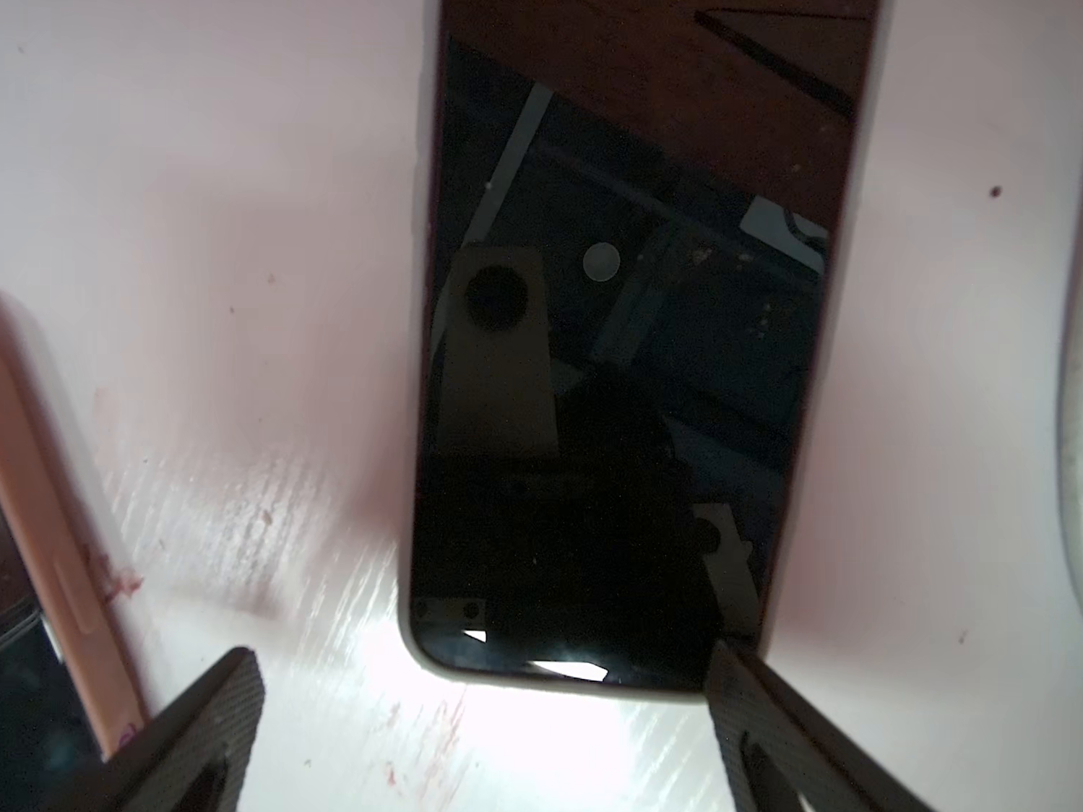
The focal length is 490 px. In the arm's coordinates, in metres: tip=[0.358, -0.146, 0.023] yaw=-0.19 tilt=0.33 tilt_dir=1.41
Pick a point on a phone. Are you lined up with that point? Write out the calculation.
Phone: at (646, 115)
Going straight down, the gripper lands at: (485, 634)
Gap right in the picture: about 0.029 m
Gap up in the picture: about 0.097 m
Picture right, in the arm's axes = (cos(yaw), sin(yaw)) = (cos(-0.19), sin(-0.19)) = (0.982, -0.189)
Picture up, in the arm's axes = (-sin(yaw), cos(yaw)) = (0.189, 0.982)
Move = gap right * picture right + gap up * picture up = 0.029 * (0.982, -0.189) + 0.097 * (0.189, 0.982) = (0.047, 0.090) m
Target = tip + move = (0.358, -0.146) + (0.047, 0.090) = (0.405, -0.056) m
Length of the move = sqrt(0.047^2 + 0.090^2) = 0.102 m
Lined up (within 0.02 m)? 0.102 >= 0.02, so no
